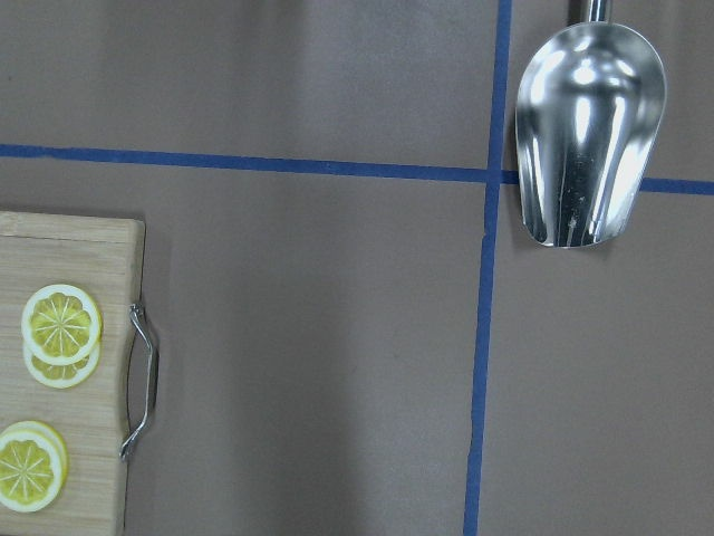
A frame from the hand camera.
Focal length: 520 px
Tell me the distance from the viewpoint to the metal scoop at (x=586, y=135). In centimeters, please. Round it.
It's 36 centimeters away.
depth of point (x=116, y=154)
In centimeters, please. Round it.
40 centimeters from the camera.
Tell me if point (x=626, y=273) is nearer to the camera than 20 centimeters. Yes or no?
no
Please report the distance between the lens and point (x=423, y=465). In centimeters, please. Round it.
Depth: 38 centimeters.
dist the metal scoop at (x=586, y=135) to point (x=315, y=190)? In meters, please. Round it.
approx 0.20 meters
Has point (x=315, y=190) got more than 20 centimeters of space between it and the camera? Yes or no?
yes
